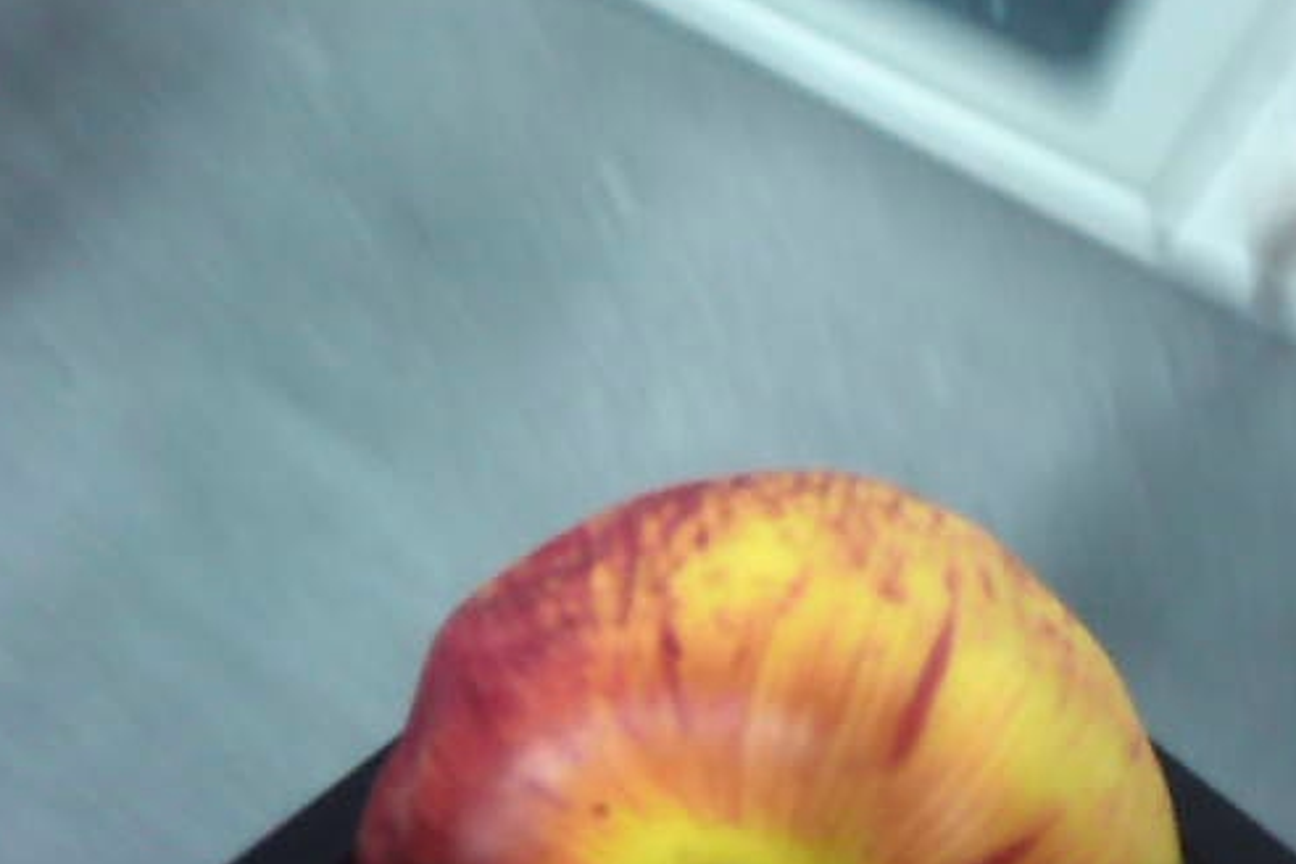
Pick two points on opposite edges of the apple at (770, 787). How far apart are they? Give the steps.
Actual span ≈ 5.7 cm
Opposite edges: (375, 787), (1165, 787)
Apparent span = 1165 − 375 = 790 px
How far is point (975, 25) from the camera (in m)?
0.343
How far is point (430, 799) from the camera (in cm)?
8.0
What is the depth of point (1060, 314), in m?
0.395
